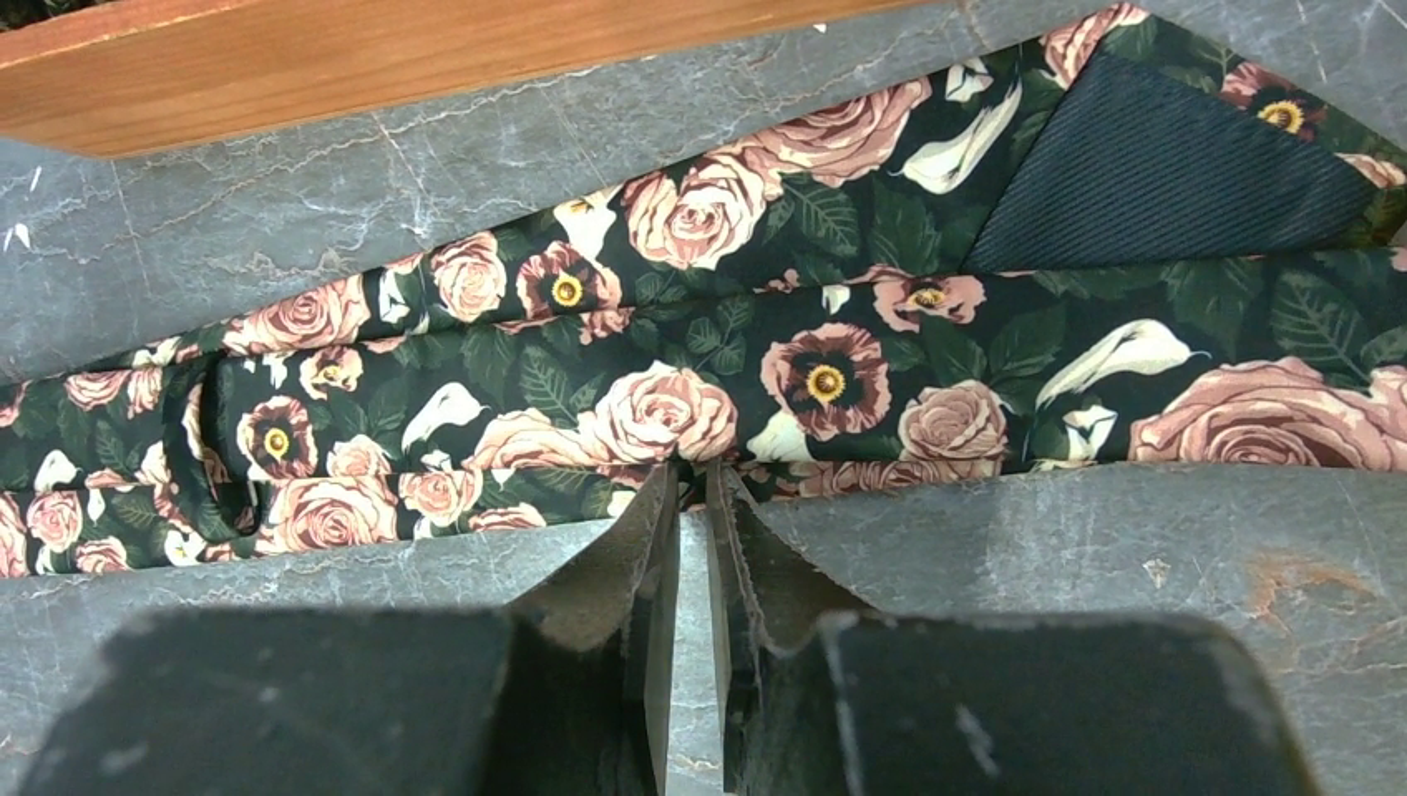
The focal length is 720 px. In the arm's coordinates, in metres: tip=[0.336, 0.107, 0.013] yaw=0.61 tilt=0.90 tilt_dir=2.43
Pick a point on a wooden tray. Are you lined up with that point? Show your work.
Wooden tray: at (138, 75)
Spot straight below the gripper: (692, 480)
Offset right in the image ~ -0.112 m
Offset up in the image ~ 0.086 m
Image right, in the arm's axes = (cos(yaw), sin(yaw)) = (cos(0.61), sin(0.61)) = (0.820, 0.573)
Image up, in the arm's axes = (-sin(yaw), cos(yaw)) = (-0.573, 0.820)
Move = offset right * image right + offset up * image up = -0.112 * (0.820, 0.573) + 0.086 * (-0.573, 0.820) = (-0.141, 0.006) m
New position = tip + move = (0.336, 0.107) + (-0.141, 0.006) = (0.195, 0.113) m
Distance to move = sqrt((-0.141)**2 + 0.006**2) = 0.141 m
Lined up (within 0.02 m)? 0.141 >= 0.02, so no
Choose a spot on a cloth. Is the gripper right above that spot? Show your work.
Cloth: at (1032, 266)
Spot straight below the gripper: (692, 480)
Offset right in the image ~ 0.065 m
Offset up in the image ~ 0.042 m
Image right, in the arm's axes = (cos(yaw), sin(yaw)) = (cos(0.61), sin(0.61)) = (0.820, 0.573)
Image up, in the arm's axes = (-sin(yaw), cos(yaw)) = (-0.573, 0.820)
Move = offset right * image right + offset up * image up = 0.065 * (0.820, 0.573) + 0.042 * (-0.573, 0.820) = (0.029, 0.072) m
New position = tip + move = (0.336, 0.107) + (0.029, 0.072) = (0.365, 0.179) m
Distance to move = sqrt(0.029**2 + 0.072**2) = 0.078 m
Lined up (within 0.02 m)? 0.078 >= 0.02, so no
